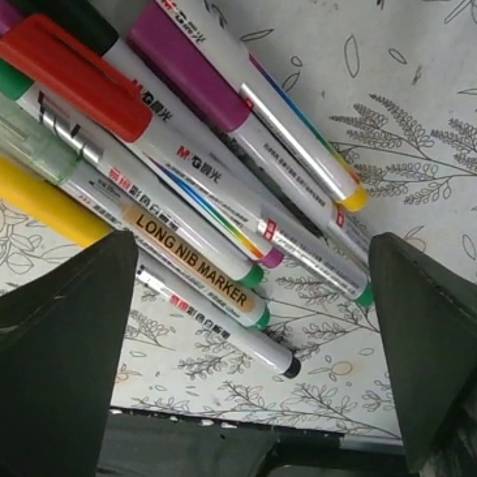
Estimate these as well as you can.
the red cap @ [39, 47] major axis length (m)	0.040
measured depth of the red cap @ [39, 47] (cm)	13.5
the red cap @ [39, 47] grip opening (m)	0.014
